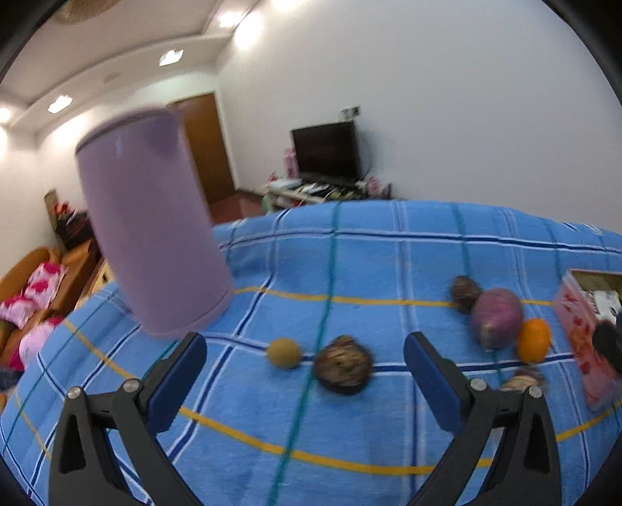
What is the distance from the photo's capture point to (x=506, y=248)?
8.20 inches

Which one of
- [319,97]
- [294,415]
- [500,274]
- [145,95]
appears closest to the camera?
[294,415]

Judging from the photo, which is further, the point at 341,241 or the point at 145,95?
the point at 145,95

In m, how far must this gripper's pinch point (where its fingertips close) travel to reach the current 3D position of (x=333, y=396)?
0.06

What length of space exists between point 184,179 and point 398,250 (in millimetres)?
235

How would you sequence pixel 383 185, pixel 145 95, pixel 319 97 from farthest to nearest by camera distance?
pixel 145 95 → pixel 319 97 → pixel 383 185

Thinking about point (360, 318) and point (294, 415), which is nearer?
point (294, 415)

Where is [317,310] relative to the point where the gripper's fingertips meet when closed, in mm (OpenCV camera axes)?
(13, 9, 102)

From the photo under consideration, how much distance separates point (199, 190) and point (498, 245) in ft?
1.15

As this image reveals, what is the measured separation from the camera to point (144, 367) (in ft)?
0.61

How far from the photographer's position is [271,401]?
5.95 inches

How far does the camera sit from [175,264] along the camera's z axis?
0.659ft

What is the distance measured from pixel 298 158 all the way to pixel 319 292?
6.676 feet

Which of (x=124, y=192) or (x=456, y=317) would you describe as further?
(x=456, y=317)

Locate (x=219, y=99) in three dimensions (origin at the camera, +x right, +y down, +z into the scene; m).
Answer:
(-1.520, -2.991, 3.292)

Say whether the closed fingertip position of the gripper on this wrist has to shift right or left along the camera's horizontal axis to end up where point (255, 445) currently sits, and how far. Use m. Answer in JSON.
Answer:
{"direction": "left", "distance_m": 0.032}

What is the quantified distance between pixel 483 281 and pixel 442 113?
127.0 cm

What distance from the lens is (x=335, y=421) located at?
133 millimetres

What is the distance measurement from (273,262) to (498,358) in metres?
0.27

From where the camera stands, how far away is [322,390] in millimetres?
154

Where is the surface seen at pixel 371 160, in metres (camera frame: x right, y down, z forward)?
(0.489, -0.764, 1.546)

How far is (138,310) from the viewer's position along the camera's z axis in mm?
207

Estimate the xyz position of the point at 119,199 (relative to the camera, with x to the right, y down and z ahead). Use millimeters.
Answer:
(-157, -57, 151)

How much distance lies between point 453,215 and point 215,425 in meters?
0.32

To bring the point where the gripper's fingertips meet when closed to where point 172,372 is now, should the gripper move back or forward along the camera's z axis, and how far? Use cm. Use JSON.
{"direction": "back", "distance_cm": 5.7}

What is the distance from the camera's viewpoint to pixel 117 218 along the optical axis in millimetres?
158

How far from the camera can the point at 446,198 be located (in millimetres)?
1195
